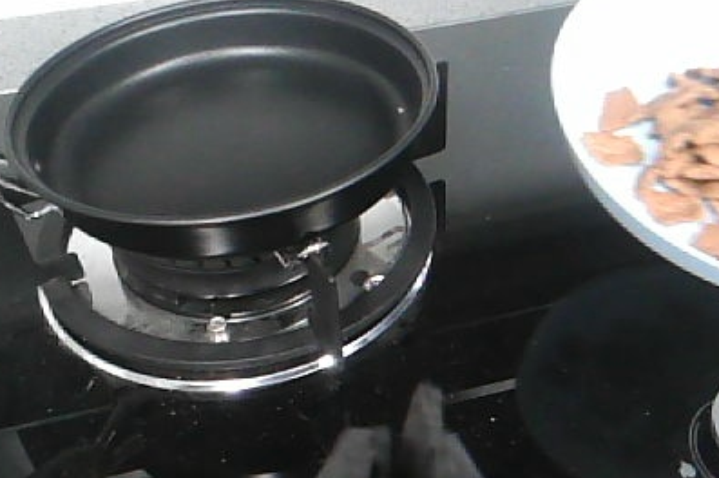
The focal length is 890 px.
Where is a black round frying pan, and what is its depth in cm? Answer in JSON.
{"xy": [239, 124], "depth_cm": 37.4}
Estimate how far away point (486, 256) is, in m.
0.404
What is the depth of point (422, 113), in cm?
33.0
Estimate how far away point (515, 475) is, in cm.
32.0
